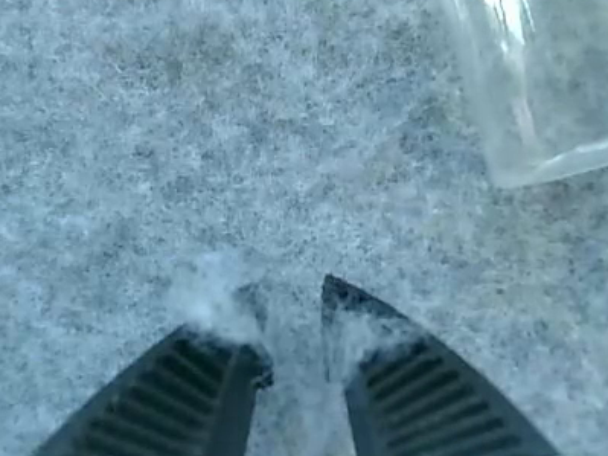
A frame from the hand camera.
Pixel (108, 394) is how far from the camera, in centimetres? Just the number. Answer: 10.2
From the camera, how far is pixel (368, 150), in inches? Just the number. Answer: 5.3
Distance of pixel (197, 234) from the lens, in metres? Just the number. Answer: 0.137
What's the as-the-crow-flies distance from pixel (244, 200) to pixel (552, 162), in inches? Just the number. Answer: 2.4
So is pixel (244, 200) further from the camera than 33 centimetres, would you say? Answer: no
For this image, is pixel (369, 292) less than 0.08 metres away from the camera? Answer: no
